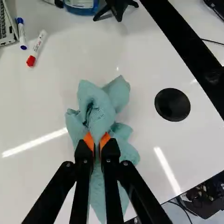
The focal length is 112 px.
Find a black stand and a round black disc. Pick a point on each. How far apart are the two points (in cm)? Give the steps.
Black stand: at (116, 8), depth ≈ 27.8 cm
Round black disc: at (172, 105), depth ≈ 28.3 cm
Offset in the image plane ≈ 28.5 cm
Depth offset = 28.3 − 27.8 = 0.5 cm
Total distance = √(offset in the image plane² + depth offset²) = √(28.5² + 0.5²) = 28.5 cm
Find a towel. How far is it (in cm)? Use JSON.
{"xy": [102, 108], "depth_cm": 15.2}
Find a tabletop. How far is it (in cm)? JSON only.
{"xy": [33, 112], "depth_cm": 29.5}
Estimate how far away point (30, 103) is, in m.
0.30
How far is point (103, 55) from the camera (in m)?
0.32
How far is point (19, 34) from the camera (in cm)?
33.5
